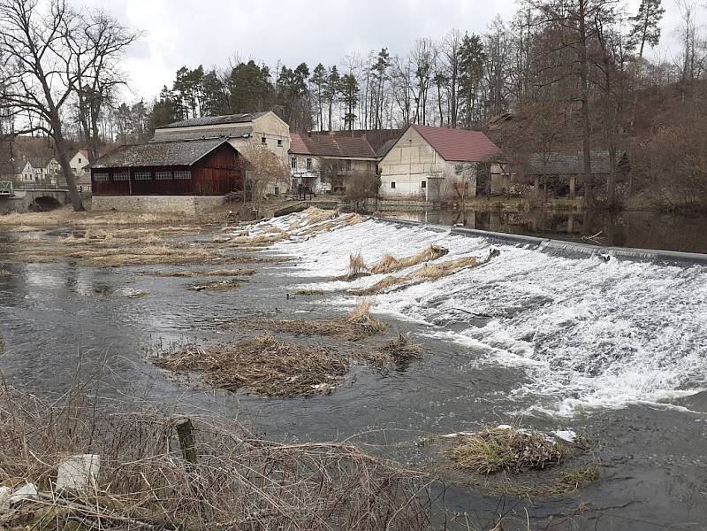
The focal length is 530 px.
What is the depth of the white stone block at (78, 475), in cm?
331.4
